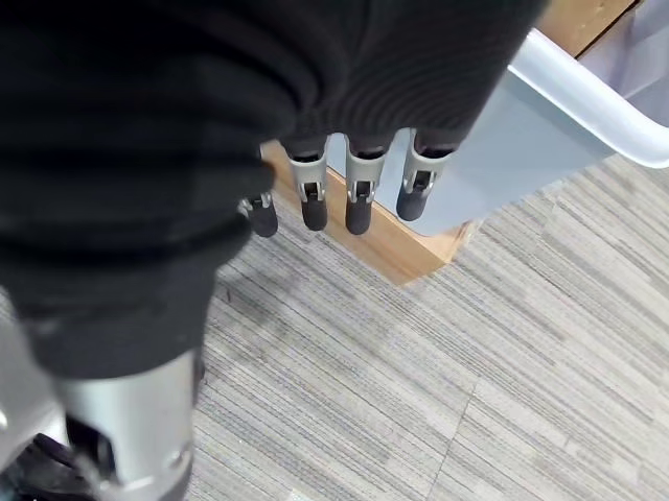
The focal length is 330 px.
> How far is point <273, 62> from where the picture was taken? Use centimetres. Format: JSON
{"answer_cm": 5.7}
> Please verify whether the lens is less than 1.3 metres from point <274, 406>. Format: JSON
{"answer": true}
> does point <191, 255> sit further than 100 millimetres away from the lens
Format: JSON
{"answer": false}
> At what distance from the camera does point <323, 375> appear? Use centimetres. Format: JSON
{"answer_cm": 62.6}
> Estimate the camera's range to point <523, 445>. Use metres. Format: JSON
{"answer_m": 0.700}
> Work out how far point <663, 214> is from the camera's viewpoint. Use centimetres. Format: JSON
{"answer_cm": 101.4}
